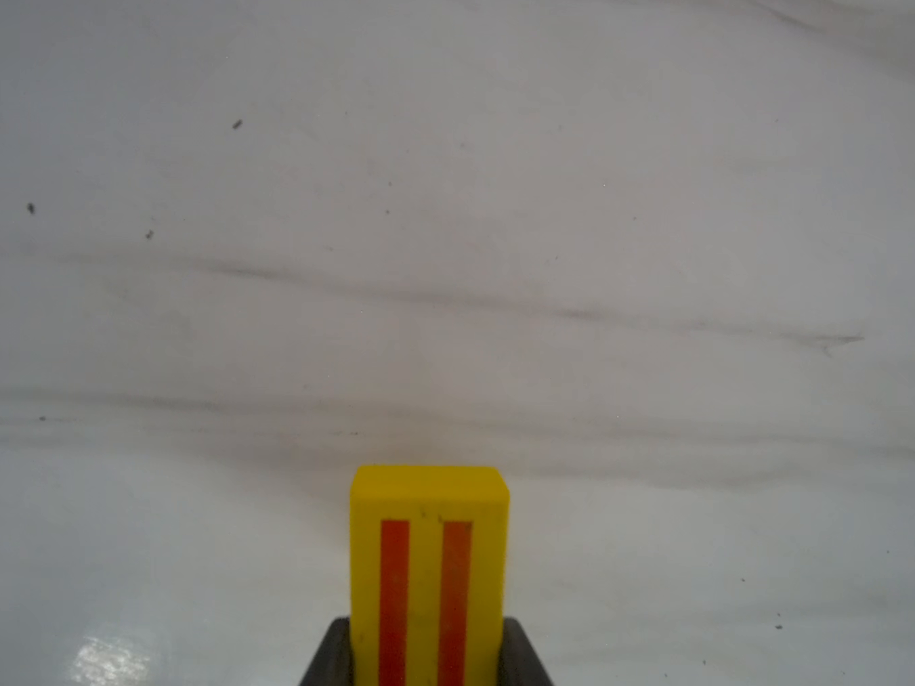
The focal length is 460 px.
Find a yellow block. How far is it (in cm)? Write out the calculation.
Pixel: (429, 516)
Opposite edges: (351, 625), (502, 626)
Apparent size = √((502 - 351)² + (626 - 625)²) = 151 px
True size ≈ 2.6 cm
Distance from the camera = focal length · true size / apparent size = 460 · 2.6 / 151 = 7.9 cm
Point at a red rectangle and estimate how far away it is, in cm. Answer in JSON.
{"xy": [456, 550], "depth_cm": 7.6}
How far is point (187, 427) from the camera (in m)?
0.113
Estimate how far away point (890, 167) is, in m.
0.143
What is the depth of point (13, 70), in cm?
10.1
